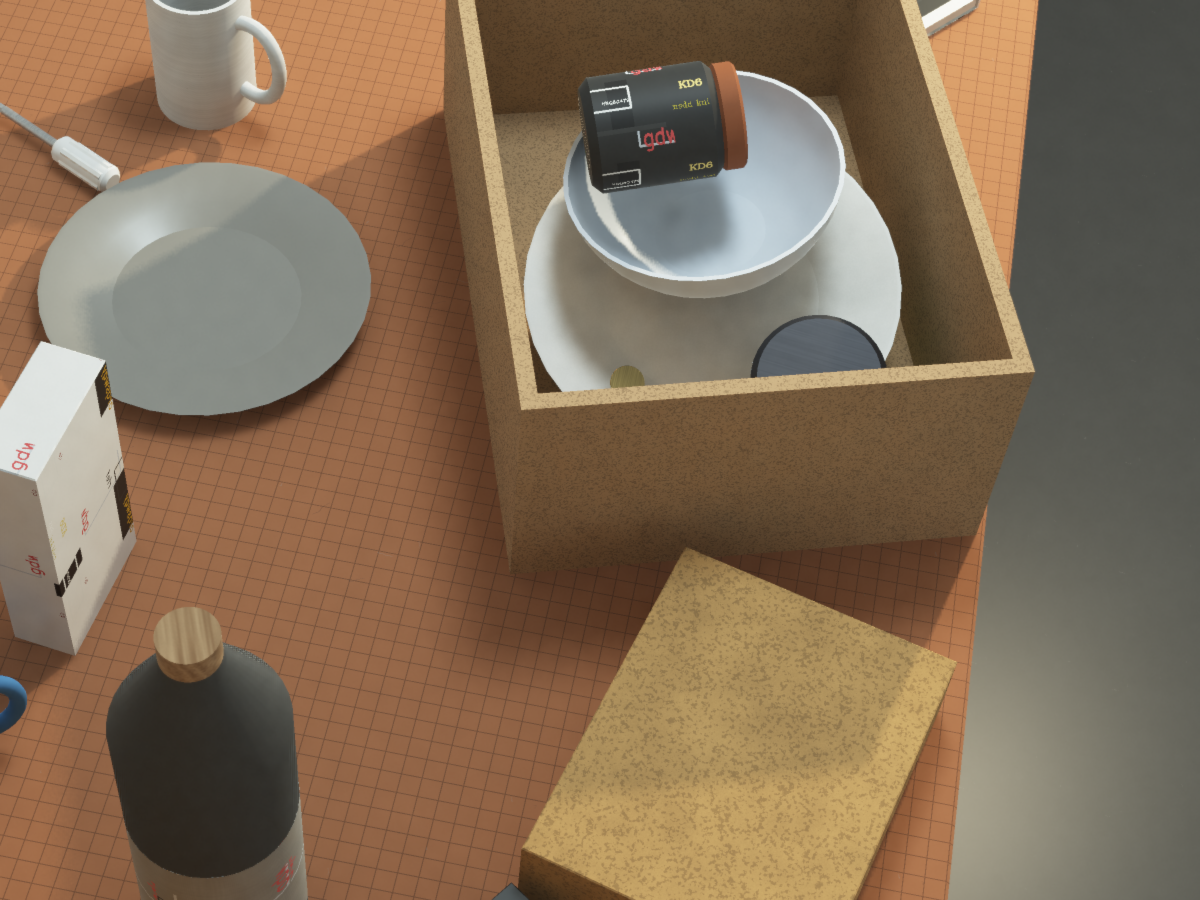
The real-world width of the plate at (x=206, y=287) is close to 0.2 m.
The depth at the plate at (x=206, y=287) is 1.5 m.
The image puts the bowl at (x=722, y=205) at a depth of 1.5 m.
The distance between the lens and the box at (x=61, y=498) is 1.3 m.
